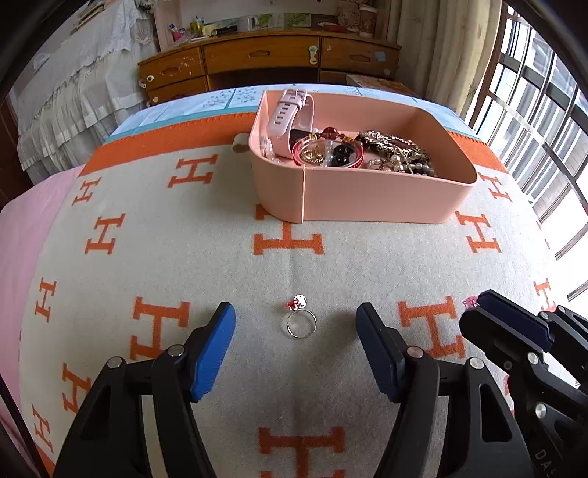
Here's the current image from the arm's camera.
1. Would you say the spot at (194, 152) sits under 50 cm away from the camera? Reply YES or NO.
YES.
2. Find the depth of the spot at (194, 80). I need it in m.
0.739 m.
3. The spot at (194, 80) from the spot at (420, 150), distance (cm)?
104.6 cm.
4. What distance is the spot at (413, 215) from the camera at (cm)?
14.8 cm.
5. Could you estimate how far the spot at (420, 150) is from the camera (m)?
0.174 m.
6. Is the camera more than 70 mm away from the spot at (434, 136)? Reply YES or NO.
YES.
